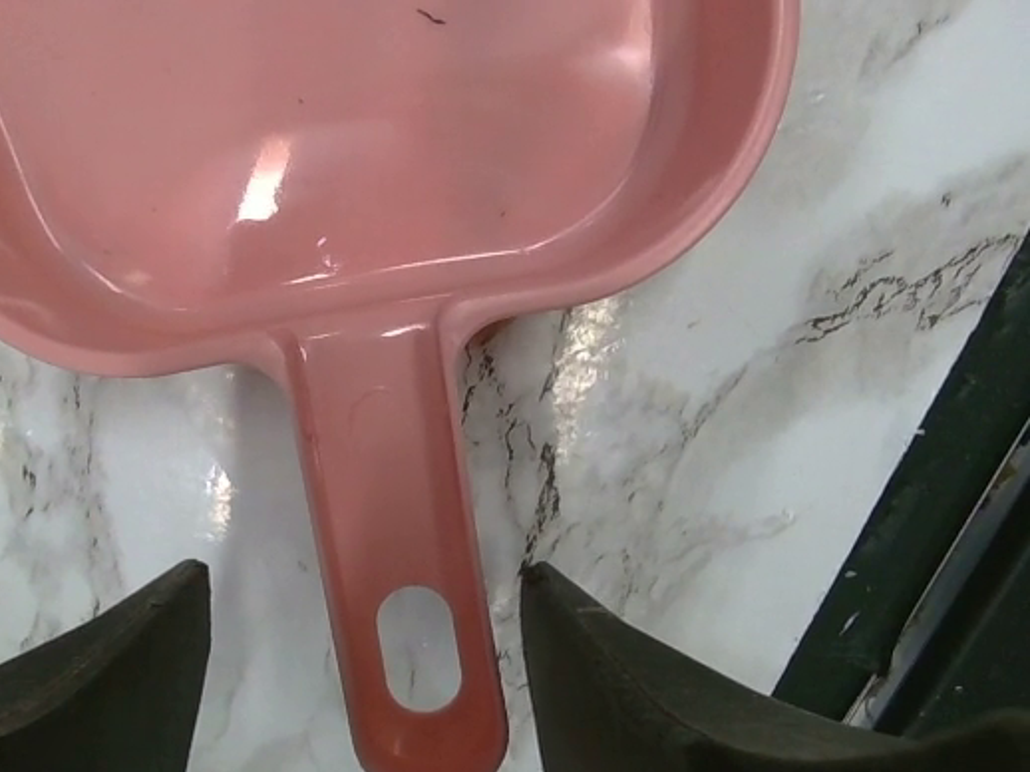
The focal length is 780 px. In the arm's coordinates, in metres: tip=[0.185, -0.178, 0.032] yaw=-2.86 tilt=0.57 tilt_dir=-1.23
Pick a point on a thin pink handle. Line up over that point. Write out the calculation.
Thin pink handle: pixel (374, 388)
Where the gripper would land: (365, 581)
Gap right in the image ≈ 0.004 m
Gap up in the image ≈ 0.042 m
Image right, in the arm's axes = (cos(yaw), sin(yaw)) = (cos(-2.86), sin(-2.86)) = (-0.961, -0.278)
Image up, in the arm's axes = (-sin(yaw), cos(yaw)) = (0.278, -0.961)
Move = gap right · image right + gap up · image up = 0.004 · (-0.961, -0.278) + 0.042 · (0.278, -0.961) = (0.008, -0.041) m
New position = tip + move = (0.185, -0.178) + (0.008, -0.041) = (0.193, -0.219) m
Length of the move = √(0.008² + (-0.041)²) = 0.042 m
Lined up before the move (within 0.02 m)? 0.042 ≥ 0.02, so no
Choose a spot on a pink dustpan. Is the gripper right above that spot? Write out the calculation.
Pink dustpan: pixel (307, 190)
Where the gripper would land: (365, 581)
Gap right in the image ≈ -0.011 m
Gap up in the image ≈ 0.071 m
Image right, in the arm's axes = (cos(yaw), sin(yaw)) = (cos(-2.86), sin(-2.86)) = (-0.961, -0.278)
Image up, in the arm's axes = (-sin(yaw), cos(yaw)) = (0.278, -0.961)
Move = gap right · image right + gap up · image up = -0.011 · (-0.961, -0.278) + 0.071 · (0.278, -0.961) = (0.030, -0.065) m
New position = tip + move = (0.185, -0.178) + (0.030, -0.065) = (0.215, -0.243) m
Length of the move = √(0.030² + (-0.065)²) = 0.072 m
Lined up (within 0.02 m)? 0.072 ≥ 0.02, so no
